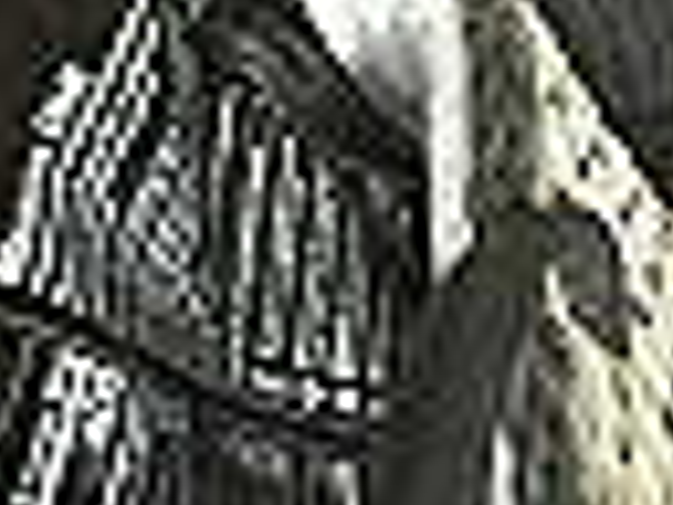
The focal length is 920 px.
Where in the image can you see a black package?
[152, 468]

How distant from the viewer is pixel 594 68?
1.523 ft

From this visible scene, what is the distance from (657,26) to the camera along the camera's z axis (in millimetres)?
451

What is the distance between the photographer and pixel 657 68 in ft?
1.477

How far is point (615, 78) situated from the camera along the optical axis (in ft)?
1.506
